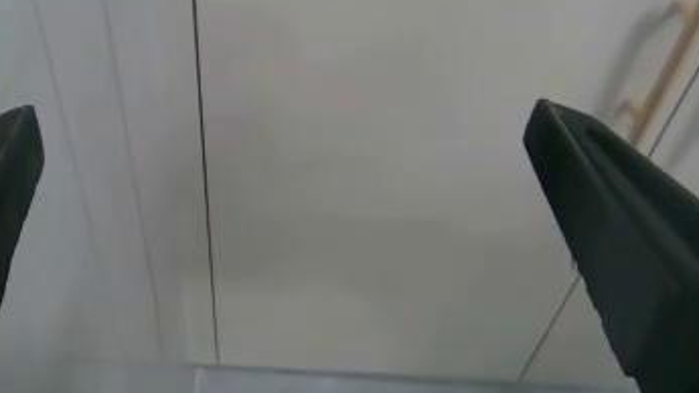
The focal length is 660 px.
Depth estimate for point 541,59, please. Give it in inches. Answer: About 19.7 in.
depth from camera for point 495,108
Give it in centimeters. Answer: Close to 53.1 cm.
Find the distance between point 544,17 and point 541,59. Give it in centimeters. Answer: Estimated: 3.7 cm.
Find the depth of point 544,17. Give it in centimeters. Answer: Point 544,17 sits about 47.3 cm away.
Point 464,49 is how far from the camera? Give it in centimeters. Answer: Maybe 48.7 cm.
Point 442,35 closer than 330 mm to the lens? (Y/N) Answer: N.
